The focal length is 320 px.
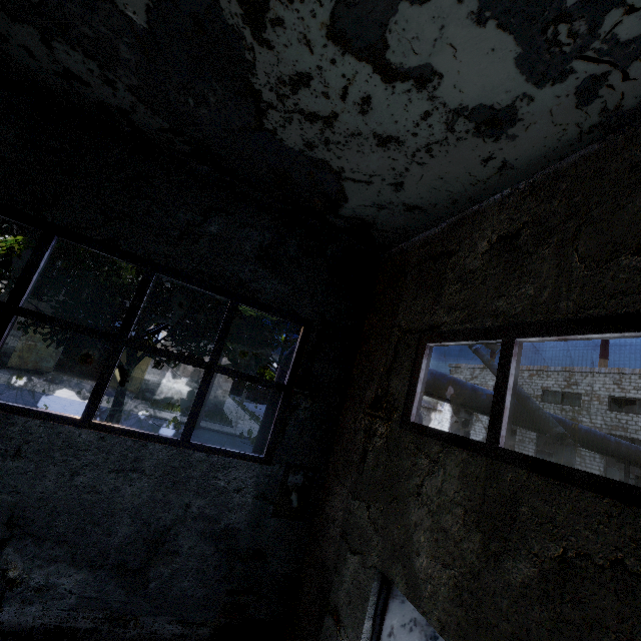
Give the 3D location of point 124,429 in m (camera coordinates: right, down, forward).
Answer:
(-2.75, 1.53, 4.50)

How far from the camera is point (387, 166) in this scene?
13.6 feet

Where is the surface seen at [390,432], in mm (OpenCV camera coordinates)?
(949, 1523, 4371)

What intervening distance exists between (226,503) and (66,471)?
216 cm

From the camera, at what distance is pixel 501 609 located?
2.47m

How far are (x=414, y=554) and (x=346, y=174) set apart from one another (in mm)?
4692

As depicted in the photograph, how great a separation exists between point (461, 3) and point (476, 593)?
183 inches

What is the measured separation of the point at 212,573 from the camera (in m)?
4.70

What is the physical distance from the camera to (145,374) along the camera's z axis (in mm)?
24469

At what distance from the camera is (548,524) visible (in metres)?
2.38

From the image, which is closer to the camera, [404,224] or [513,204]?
[513,204]

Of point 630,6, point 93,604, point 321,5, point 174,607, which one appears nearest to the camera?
point 630,6

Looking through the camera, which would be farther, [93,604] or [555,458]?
[555,458]

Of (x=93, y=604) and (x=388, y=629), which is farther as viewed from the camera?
(x=93, y=604)

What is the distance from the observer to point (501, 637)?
2404mm

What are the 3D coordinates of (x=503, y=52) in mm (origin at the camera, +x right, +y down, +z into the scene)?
(1487, -2180, 2607)

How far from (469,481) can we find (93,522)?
470 centimetres

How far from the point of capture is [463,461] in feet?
10.5

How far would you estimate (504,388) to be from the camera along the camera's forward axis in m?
3.12

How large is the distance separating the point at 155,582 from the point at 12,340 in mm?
25440

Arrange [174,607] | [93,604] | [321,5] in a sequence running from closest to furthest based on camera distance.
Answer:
[321,5] < [93,604] < [174,607]

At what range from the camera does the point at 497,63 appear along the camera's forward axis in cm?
269

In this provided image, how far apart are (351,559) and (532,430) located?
29.3 feet
